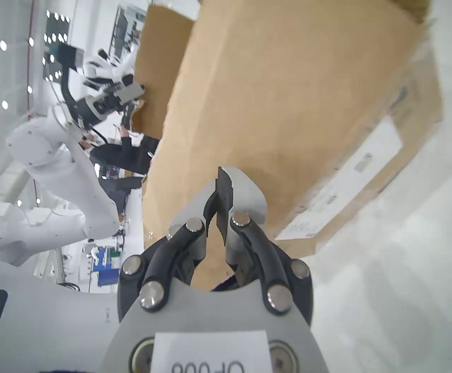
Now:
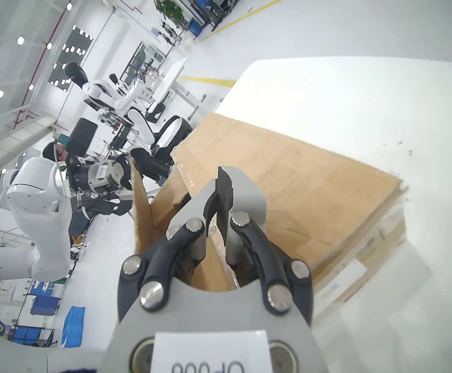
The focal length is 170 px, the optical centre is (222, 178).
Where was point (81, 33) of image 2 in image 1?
[56, 17]
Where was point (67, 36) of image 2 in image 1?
[45, 26]
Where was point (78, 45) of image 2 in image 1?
[58, 30]
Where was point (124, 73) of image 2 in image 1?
[111, 47]
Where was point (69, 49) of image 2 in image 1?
[51, 39]
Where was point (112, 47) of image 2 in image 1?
[91, 22]
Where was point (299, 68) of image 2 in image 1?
out of view
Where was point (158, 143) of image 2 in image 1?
hidden
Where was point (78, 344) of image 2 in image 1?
hidden
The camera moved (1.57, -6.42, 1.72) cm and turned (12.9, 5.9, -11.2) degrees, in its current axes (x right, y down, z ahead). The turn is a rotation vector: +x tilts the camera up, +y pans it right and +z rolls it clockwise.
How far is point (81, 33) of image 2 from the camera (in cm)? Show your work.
Match in image 1: (56, 17)
Lens distortion: too large to triangulate
Depth by eye ≈ 531.6 cm
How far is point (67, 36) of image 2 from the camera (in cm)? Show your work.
Match in image 1: (45, 26)
Lens distortion: too large to triangulate
Depth by eye ≈ 521.7 cm
